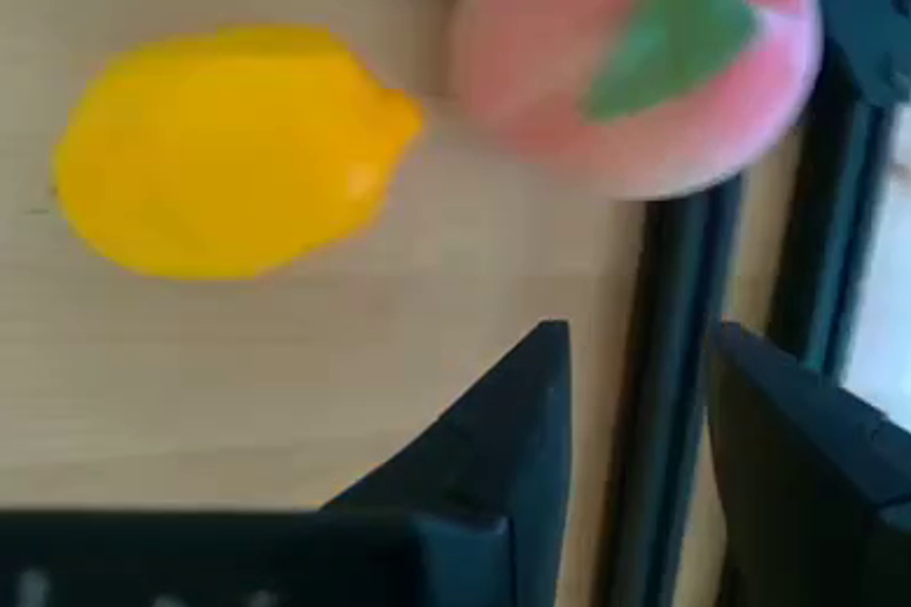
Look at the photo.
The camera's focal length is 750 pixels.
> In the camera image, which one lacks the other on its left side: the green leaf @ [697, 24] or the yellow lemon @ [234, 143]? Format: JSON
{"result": "the yellow lemon"}
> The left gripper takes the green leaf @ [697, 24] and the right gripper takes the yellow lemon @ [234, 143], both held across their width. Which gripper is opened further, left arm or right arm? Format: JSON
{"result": "right arm"}
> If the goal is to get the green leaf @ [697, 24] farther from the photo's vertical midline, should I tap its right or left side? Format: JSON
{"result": "left"}
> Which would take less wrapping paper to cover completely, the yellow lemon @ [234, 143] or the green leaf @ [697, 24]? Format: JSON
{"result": "the green leaf"}
